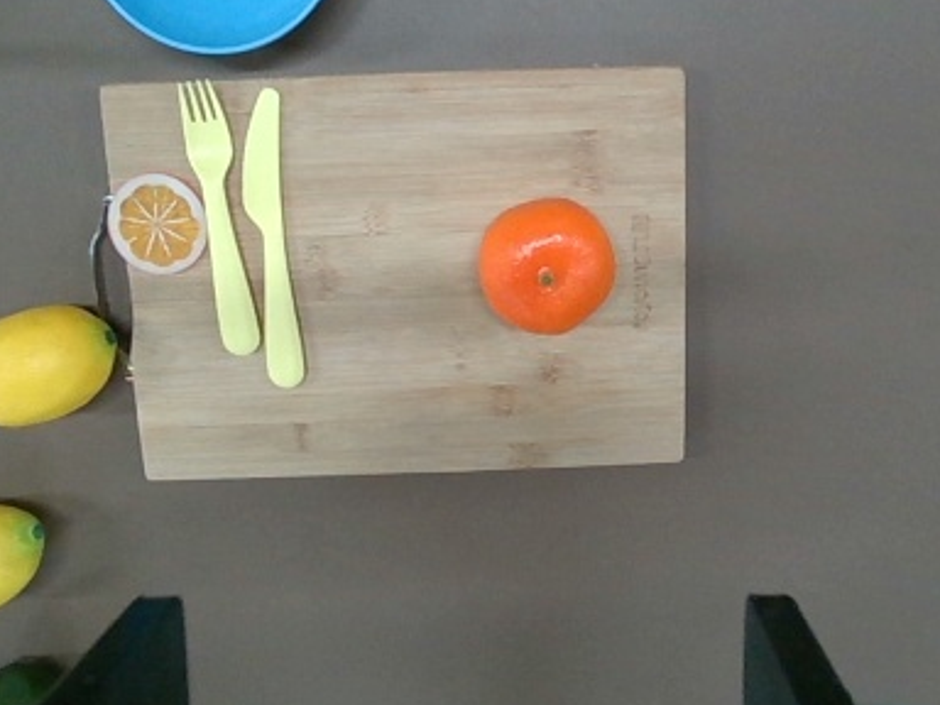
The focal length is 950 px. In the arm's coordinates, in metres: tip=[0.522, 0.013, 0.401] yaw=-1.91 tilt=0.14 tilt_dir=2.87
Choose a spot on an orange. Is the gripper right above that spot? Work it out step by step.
Orange: at (549, 260)
Going straight down, the gripper lands at: (500, 222)
Offset right in the picture ≈ 0.026 m
Offset up in the picture ≈ -0.015 m
Picture right, in the arm's axes = (cos(yaw), sin(yaw)) = (cos(-1.91), sin(-1.91)) = (-0.333, -0.943)
Picture up, in the arm's axes = (-sin(yaw), cos(yaw)) = (0.943, -0.333)
Move = offset right · picture right + offset up · picture up = 0.026 · (-0.333, -0.943) + (-0.015) · (0.943, -0.333) = (-0.023, -0.020) m
New position = tip + move = (0.522, 0.013) + (-0.023, -0.020) = (0.499, -0.007) m
Length of the move = √((-0.023)² + (-0.020)²) = 0.030 m
Lined up (within 0.02 m)? 0.030 ≥ 0.02, so no
